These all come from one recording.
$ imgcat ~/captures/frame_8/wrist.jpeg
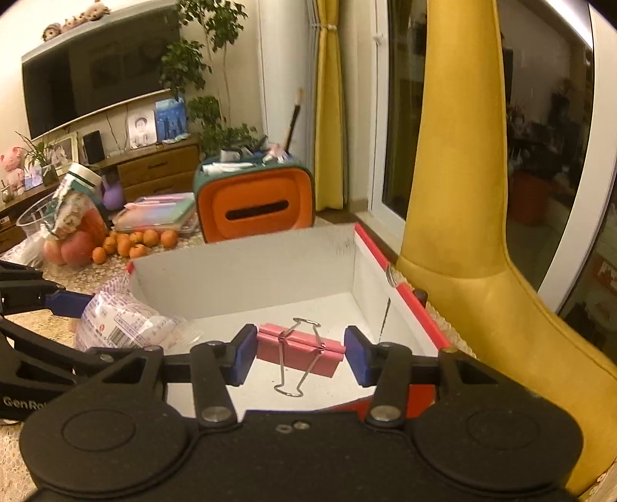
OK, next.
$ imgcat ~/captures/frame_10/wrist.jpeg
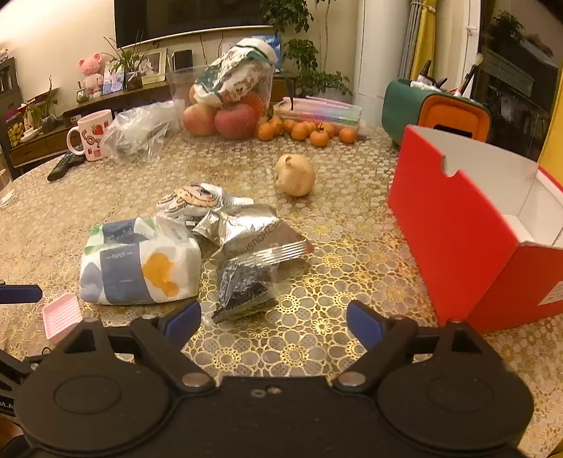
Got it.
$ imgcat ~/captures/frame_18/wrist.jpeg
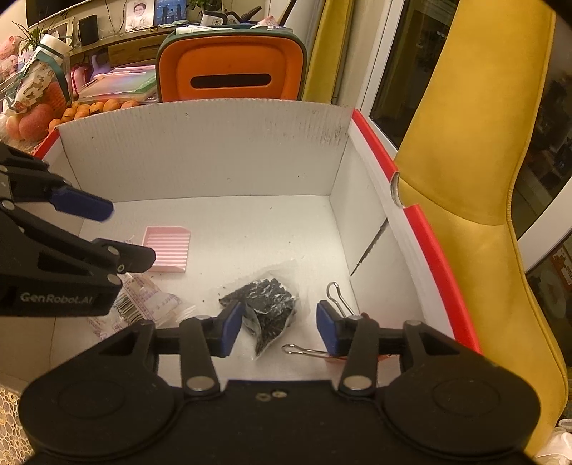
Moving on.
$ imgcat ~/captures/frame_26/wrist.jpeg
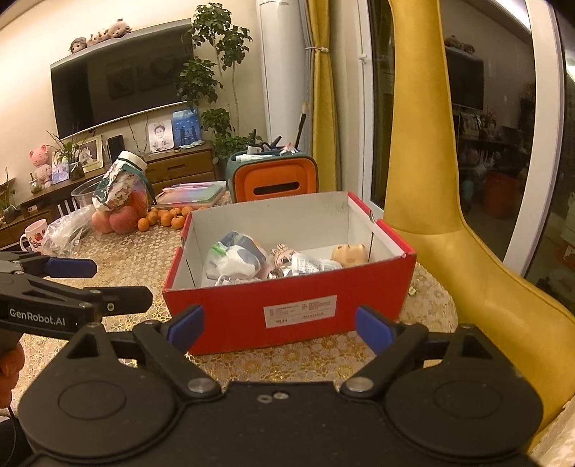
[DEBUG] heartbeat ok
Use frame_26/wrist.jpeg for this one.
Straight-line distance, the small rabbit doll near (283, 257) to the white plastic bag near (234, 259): 103 millimetres.
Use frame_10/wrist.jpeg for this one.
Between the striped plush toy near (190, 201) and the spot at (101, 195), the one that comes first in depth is the striped plush toy near (190, 201).
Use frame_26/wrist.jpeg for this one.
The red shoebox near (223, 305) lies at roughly 264 millimetres from the camera.
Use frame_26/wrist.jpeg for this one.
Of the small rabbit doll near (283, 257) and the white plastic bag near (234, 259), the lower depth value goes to the white plastic bag.
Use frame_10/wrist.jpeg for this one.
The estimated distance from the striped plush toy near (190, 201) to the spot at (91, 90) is 2134 millimetres.
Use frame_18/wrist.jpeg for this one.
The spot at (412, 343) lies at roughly 73 millimetres from the camera.
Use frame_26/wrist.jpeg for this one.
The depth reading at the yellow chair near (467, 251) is 438 millimetres.
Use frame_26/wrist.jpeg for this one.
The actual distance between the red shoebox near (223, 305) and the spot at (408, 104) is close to 482 millimetres.
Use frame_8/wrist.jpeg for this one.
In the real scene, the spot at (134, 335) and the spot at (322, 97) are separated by 1452 millimetres, point to point.
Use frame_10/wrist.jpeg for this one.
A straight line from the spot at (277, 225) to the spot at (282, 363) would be 111 millimetres long.
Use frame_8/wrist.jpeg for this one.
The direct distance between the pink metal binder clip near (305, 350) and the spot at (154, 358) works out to 76 millimetres.
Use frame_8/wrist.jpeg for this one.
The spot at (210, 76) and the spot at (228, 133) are 407 millimetres apart.
